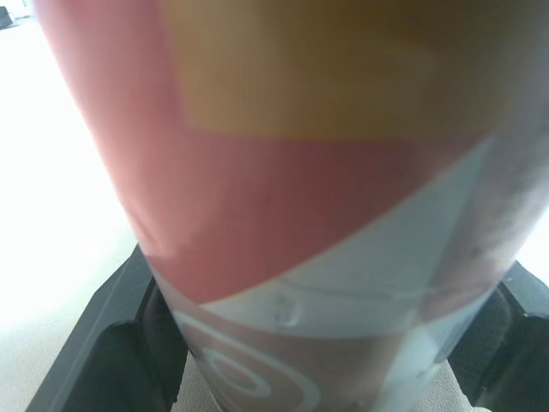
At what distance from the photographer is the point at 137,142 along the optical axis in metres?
0.05

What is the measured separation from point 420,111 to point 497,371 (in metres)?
0.05

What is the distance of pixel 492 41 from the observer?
36 mm

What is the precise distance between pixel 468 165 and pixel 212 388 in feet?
0.21

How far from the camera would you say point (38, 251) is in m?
0.11

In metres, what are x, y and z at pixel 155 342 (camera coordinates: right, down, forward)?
(-0.022, 0.026, 0.063)

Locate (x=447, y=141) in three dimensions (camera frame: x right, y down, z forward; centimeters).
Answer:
(2.1, -0.8, 4.0)

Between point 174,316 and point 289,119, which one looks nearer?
point 289,119

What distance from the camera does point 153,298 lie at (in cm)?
6.3

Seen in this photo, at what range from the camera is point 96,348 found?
5.6cm

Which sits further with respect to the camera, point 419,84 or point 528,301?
point 528,301

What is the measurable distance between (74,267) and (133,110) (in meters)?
0.09

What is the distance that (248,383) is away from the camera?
0.199ft

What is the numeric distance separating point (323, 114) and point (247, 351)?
0.04 m

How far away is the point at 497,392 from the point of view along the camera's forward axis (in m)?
0.06

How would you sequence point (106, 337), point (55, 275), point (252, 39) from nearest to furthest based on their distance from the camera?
1. point (252, 39)
2. point (106, 337)
3. point (55, 275)

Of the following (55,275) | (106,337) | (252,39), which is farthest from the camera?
(55,275)

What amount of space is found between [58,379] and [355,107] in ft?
0.20

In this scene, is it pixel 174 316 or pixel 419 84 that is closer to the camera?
pixel 419 84

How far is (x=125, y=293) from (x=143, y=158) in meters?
0.03

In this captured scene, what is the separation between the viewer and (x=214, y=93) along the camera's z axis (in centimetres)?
3.9

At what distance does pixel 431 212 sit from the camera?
4.6 centimetres

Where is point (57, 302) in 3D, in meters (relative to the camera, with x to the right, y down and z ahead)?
(-0.064, 0.029, 0.098)
